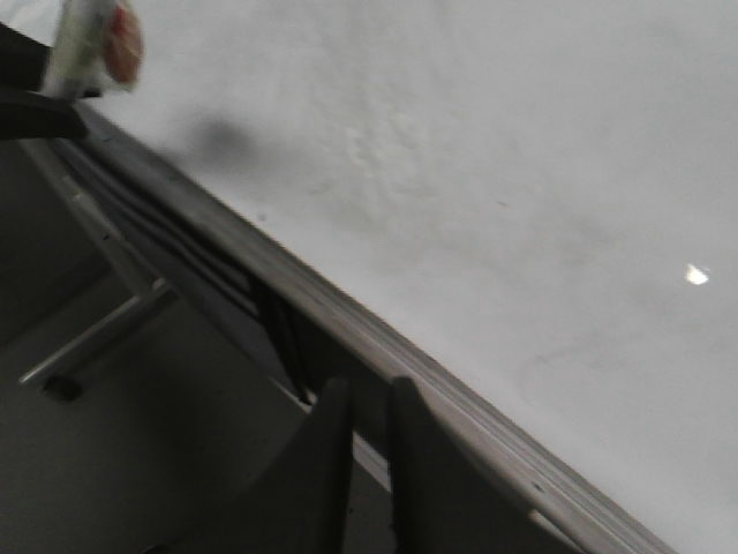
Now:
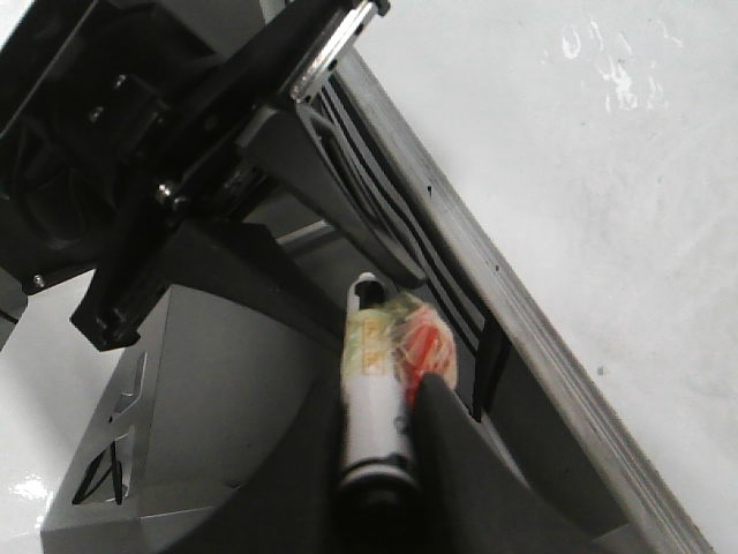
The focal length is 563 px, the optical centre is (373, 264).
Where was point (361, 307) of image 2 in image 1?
moved
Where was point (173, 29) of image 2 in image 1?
moved
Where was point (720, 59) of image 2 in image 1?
out of view
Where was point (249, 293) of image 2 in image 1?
moved
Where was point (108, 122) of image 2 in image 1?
moved
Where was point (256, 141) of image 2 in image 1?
out of view
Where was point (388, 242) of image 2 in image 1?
moved
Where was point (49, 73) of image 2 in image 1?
moved
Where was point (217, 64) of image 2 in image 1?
out of view
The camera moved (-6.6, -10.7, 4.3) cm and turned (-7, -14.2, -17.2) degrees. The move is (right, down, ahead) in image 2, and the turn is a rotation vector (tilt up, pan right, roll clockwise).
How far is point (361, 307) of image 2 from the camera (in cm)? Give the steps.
In image 1: it moved, so can't triangulate
Estimated depth ≈ 14.9 cm
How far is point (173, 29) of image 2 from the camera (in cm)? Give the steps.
In image 1: it moved, so can't triangulate
Estimated depth ≈ 18.4 cm
